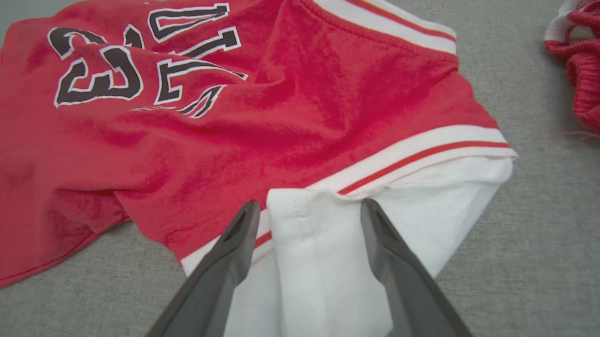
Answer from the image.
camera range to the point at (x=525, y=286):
89mm
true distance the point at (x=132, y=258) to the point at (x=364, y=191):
116mm
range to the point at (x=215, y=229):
107mm
